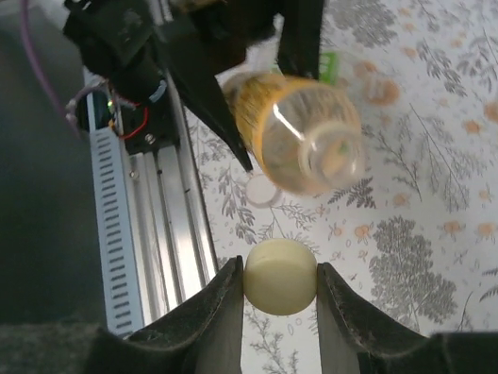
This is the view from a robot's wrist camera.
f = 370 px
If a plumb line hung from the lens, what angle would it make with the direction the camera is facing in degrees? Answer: 29
